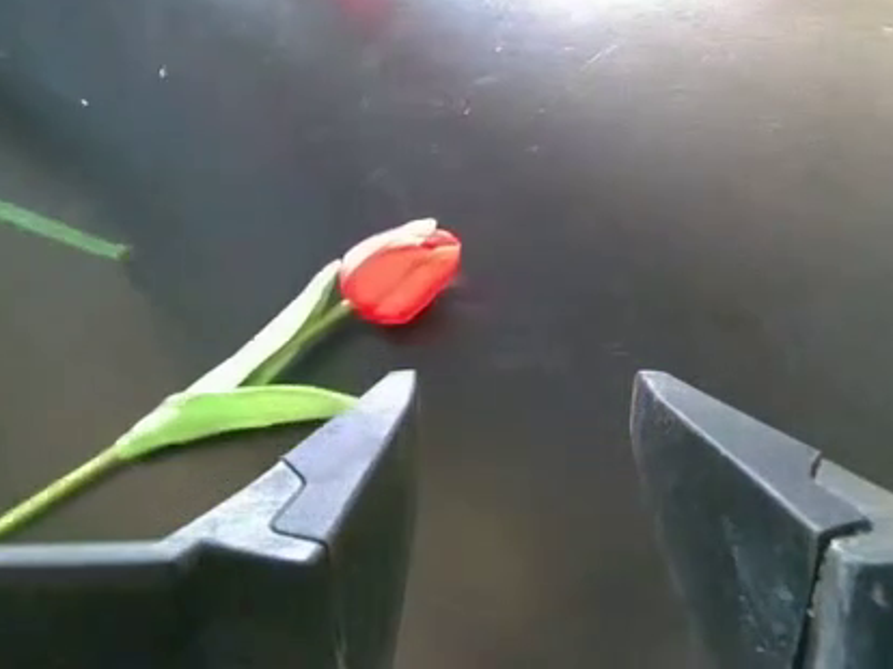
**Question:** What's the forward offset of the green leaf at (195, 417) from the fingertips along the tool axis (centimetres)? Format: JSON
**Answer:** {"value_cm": 13.4}

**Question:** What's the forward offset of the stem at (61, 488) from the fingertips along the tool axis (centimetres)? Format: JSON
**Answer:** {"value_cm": 13.1}

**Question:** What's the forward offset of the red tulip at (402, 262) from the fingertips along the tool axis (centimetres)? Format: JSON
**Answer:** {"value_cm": 15.2}

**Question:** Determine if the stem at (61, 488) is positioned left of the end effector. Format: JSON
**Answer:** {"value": true}

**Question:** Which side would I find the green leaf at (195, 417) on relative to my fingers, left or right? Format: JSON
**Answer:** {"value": "left"}

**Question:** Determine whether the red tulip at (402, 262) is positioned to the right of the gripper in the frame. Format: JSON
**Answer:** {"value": false}

